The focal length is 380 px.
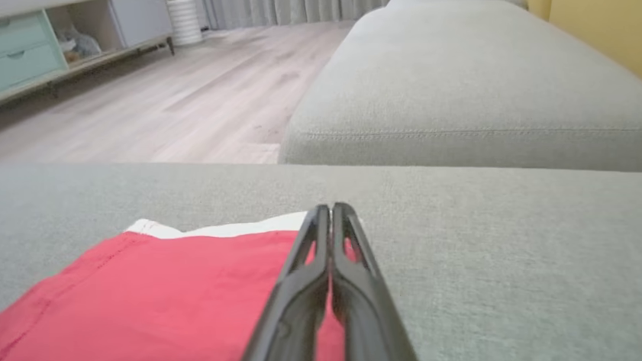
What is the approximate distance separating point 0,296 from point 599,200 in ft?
1.35

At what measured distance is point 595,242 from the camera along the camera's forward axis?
21.9 cm

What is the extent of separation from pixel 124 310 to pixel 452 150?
41.9cm

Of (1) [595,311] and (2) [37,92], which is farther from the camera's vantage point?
(2) [37,92]

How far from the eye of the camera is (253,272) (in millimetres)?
166

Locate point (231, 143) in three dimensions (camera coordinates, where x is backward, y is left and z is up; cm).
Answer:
(-135.3, 32.0, 13.4)

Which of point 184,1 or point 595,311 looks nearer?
point 595,311

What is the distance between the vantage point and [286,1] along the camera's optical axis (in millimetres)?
3582

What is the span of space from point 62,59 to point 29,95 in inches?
19.69

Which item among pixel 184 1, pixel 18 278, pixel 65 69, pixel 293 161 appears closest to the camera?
pixel 18 278

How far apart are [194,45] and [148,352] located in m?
3.48

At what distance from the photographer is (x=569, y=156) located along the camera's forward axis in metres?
0.45

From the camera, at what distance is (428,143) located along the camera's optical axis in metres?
0.49

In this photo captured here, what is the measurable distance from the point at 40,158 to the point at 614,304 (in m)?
1.78

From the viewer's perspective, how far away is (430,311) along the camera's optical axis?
0.19 m

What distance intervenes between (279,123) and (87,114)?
107.9cm

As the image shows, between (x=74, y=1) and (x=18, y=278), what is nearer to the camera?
(x=18, y=278)

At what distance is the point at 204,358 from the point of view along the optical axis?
0.435 feet

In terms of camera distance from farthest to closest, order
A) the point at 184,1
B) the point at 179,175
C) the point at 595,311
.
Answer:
the point at 184,1, the point at 179,175, the point at 595,311

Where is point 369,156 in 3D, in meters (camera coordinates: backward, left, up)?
(-0.505, -0.066, 0.033)

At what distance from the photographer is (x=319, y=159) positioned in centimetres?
52.6

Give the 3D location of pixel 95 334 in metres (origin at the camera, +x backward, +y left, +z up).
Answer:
(-0.150, 0.091, -0.062)

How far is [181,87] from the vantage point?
6.951 feet
